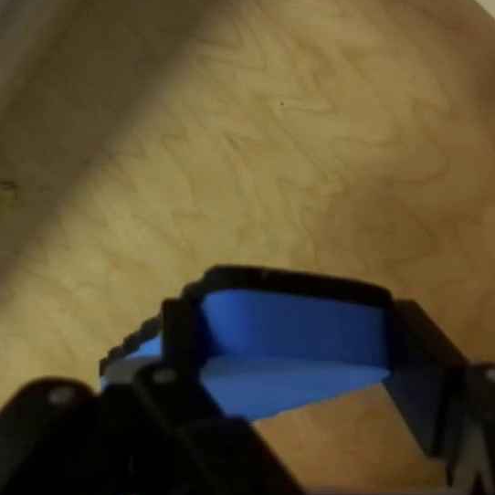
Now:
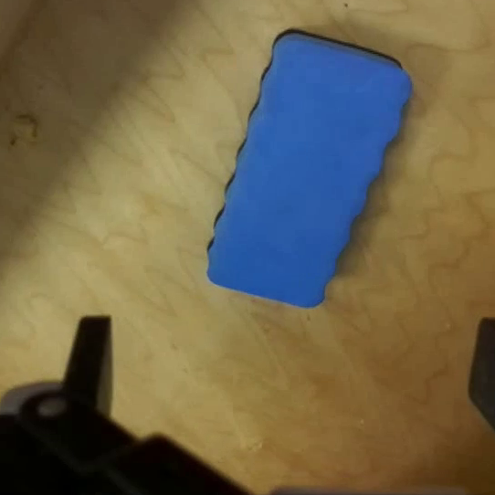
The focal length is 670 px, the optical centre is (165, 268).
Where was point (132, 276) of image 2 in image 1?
[98, 321]
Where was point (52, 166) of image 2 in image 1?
[29, 225]
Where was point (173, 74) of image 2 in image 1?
[136, 153]
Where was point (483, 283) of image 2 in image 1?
hidden
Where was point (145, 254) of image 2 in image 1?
[110, 302]
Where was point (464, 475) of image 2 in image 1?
out of view
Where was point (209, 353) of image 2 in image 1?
hidden
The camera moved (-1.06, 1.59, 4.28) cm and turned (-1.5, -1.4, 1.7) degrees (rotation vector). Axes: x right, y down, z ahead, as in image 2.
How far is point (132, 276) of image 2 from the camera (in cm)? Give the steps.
In image 1: (98, 321)
Lens distortion: small
Without the rotation = (98, 321) rotated by (1.5, 1.4, -1.7) degrees = (116, 305)
Parallax in y = 305 - 276 = 29 px
Pixels from centre = 305 - 268 = 37 px
Depth = (focal length × move down - pixels from centre × move ahead) / parallax = (670 × 1.59 - 37 × 4.28) / 29 = (1065.3 - 158.36) / 29 = 906.94 / 29 = 31.3 cm
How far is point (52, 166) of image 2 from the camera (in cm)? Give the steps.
In image 1: (29, 225)
Lens distortion: small
Without the rotation = (29, 225) rotated by (1.5, 1.4, -1.7) degrees = (44, 211)
Parallax in y = 211 - 166 = 45 px
Pixels from centre = 211 - 268 = -57 px
Depth = (focal length × move down - pixels from centre × move ahead) / parallax = (670 × 1.59 - (-57) × 4.28) / 45 = (1065.3 - (-243.96)) / 45 = 1309.26 / 45 = 29.1 cm
